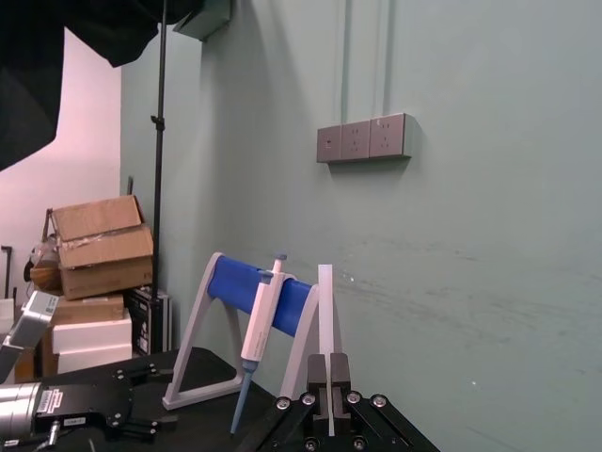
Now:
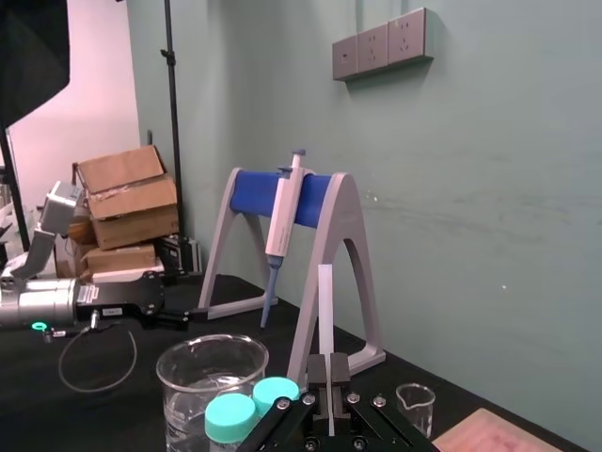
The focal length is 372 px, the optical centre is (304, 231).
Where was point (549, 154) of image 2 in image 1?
[516, 262]
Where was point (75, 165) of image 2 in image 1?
[50, 211]
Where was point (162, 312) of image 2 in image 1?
[128, 422]
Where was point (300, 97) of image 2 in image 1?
[284, 171]
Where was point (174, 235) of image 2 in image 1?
[146, 287]
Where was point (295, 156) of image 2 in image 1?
[277, 261]
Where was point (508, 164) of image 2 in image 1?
[478, 265]
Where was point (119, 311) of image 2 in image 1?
[82, 420]
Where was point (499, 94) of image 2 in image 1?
[471, 200]
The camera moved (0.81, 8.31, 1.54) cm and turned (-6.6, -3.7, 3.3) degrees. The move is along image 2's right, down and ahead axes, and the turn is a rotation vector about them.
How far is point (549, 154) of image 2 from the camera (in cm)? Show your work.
Match in image 1: (516, 262)
Lens distortion: small
Corrected for the turn = (516, 262) rotated by (6.6, 3.7, -3.3) degrees = (549, 206)
Disparity in y = 206 - 154 = 52 px
Pixels from centre = 206 - 231 = -25 px
Depth = (focal length * move down - pixels from centre * move ahead) / disparity = (372 * 8.31 - (-25) * 1.54) / 52 = (3091.32 - (-38.5)) / 52 = 3129.82 / 52 = 60.2 cm
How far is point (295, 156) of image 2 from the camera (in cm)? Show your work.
Match in image 1: (277, 261)
Lens distortion: small
Corrected for the turn = (277, 261) rotated by (6.6, 3.7, -3.3) degrees = (302, 219)
Disparity in y = 219 - 156 = 63 px
Pixels from centre = 219 - 231 = -12 px
Depth = (focal length * move down - pixels from centre * move ahead) / disparity = (372 * 8.31 - (-12) * 1.54) / 63 = (3091.32 - (-18.48)) / 63 = 3109.8 / 63 = 49.4 cm
